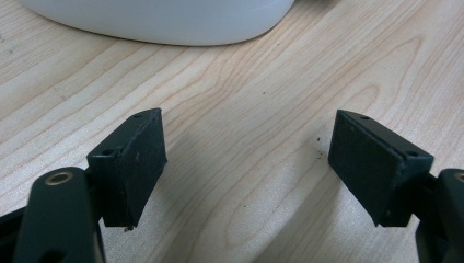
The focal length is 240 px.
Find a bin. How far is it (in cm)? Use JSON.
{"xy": [159, 18], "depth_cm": 11.5}
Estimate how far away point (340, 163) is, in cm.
8.6
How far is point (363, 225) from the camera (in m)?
0.093
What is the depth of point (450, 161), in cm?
10.4
